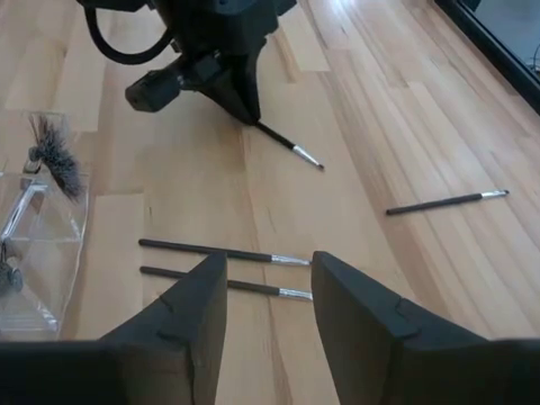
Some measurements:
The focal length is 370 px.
Which of the two, pixel [506, 177] or pixel [451, 276], is further from the camera? Answer in a sentence.
=> Of pixel [506, 177] and pixel [451, 276], the more remote from the camera is pixel [506, 177].
is the camera less than 10 centimetres away from pixel [465, 357]
=> Yes
How far away from the viewer does pixel [493, 279] sit? [cm] No need to be exact. Answer in a sentence.
=> Measured from the camera, pixel [493, 279] is 32 centimetres away.
In this picture, how far from the camera is pixel [293, 79]? [cm] No need to be exact. Answer in a sentence.
=> The range from the camera to pixel [293, 79] is 44 centimetres.
Depth ordering question: pixel [215, 272] in front of pixel [275, 105] relative to the camera?
=> Yes
Checking: how far is pixel [493, 279] from pixel [293, 79]? [cm] No need to be exact. Answer in a sentence.
=> Pixel [493, 279] and pixel [293, 79] sit about 29 centimetres from each other.
